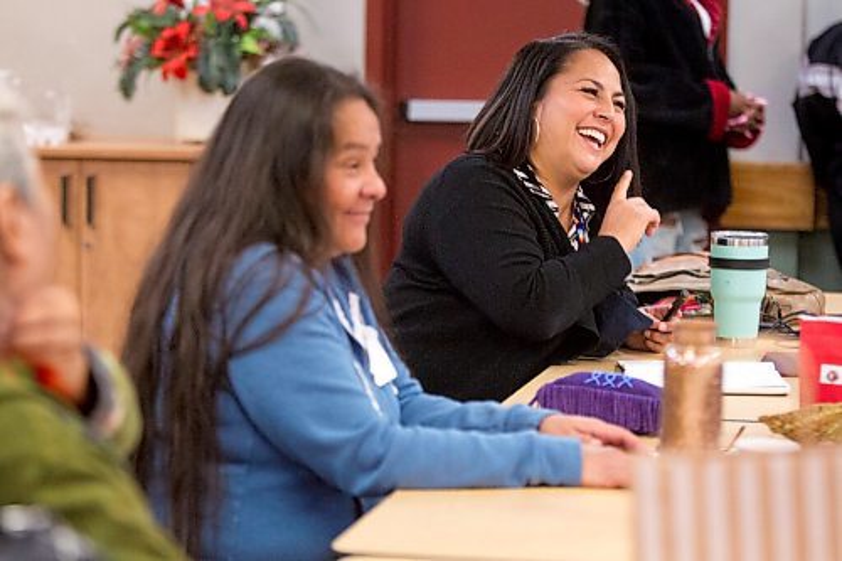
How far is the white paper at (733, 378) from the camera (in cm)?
455.0
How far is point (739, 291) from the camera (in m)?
5.30
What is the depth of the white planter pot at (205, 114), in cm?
838.1
